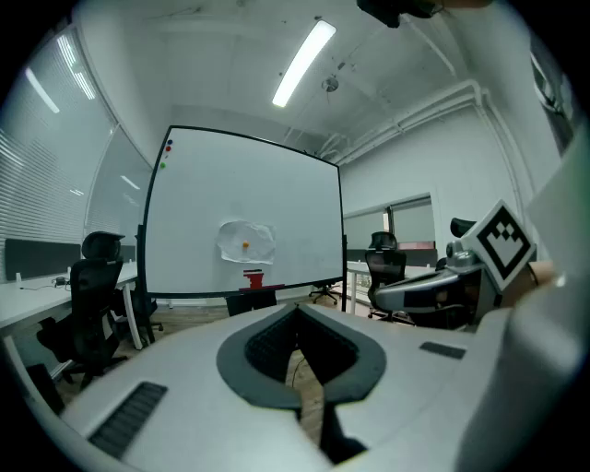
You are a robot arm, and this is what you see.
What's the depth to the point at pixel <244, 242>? 68.0 cm.
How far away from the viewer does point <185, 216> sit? 55.5 cm.
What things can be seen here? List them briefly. whiteboard, office chairs, desks, ceiling light, black-and-white marker tag, gripper
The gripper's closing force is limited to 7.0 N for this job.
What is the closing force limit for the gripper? 7.0 N
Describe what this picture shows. A wide-angle view past a gripper's dark jaws shows an office room with a large whiteboard on a stand, black office chairs, and white desks.
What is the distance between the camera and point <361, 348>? 4.6 cm.
